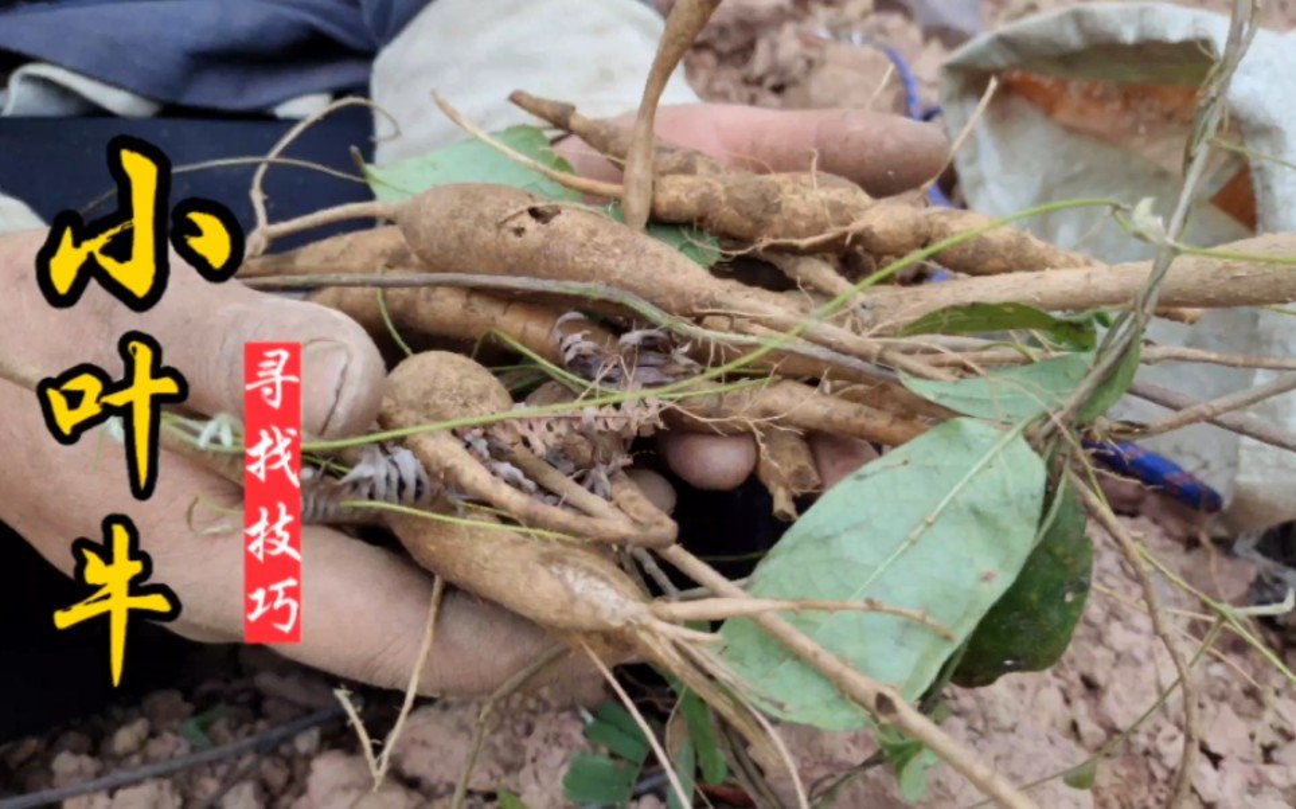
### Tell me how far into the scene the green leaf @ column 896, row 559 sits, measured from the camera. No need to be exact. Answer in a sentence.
I'd estimate 9 inches.

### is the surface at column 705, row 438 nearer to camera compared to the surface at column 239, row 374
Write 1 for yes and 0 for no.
0

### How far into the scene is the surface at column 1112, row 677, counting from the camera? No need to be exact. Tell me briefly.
Around 13 inches.

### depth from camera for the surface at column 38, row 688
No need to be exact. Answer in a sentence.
I'd estimate 12 inches.

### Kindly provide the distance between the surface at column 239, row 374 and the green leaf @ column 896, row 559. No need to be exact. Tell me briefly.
4 inches

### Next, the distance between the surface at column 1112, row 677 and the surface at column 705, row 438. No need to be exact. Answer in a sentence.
It comes to 5 inches.

